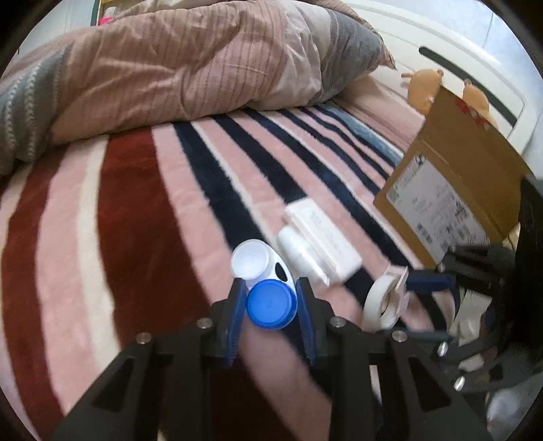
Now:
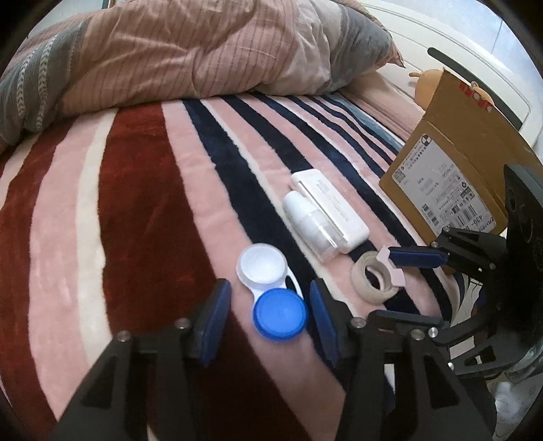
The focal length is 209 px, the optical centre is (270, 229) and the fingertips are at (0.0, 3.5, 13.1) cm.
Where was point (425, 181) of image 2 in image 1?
[419, 201]
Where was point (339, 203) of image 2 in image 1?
[333, 235]
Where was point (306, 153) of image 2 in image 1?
[299, 179]
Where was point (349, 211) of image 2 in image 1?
[342, 243]
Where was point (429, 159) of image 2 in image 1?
[423, 180]
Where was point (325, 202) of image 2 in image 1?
[318, 235]
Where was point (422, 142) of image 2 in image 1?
[416, 161]
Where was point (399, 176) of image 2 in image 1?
[393, 196]
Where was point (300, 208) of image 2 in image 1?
[294, 247]
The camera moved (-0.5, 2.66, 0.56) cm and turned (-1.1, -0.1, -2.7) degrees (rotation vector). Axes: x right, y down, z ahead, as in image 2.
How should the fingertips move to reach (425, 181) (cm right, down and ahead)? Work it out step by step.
Same point in image 1: (419, 201)
Lens distortion: too large to triangulate
Estimated depth ~ 18.2 cm
Right of the camera ~ 17.4 cm
Down from the camera ~ -5.4 cm
From the fingertips = (right, down, depth) - fingertips = (17.4, -5.4, 18.2) - (0.0, 3.5, 13.1) = (17.4, -8.9, 5.1) cm
Between the fingers? no
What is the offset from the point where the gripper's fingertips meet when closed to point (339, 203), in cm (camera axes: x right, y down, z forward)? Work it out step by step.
Same point in image 1: (333, 235)
Lens distortion: small
Without the rotation = (333, 235) rotated by (1.1, 0.1, 2.7) degrees = (333, 234)
Disparity in y = 234 - 203 = 31 px
Pixels from centre = 234 - 229 = 5 px
Depth = (focal length * move down - pixels from centre * move ahead) / disparity = (209 * 2.66 - 5 * 0.56) / 31 = (555.94 - 2.8) / 31 = 553.14 / 31 = 17.8 cm
Right of the camera ~ 6.2 cm
Down from the camera ~ -2.3 cm
From the fingertips = (right, down, depth) - fingertips = (6.2, -2.3, 17.8) - (0.0, 3.5, 13.1) = (6.2, -5.8, 4.7) cm
Between the fingers? no
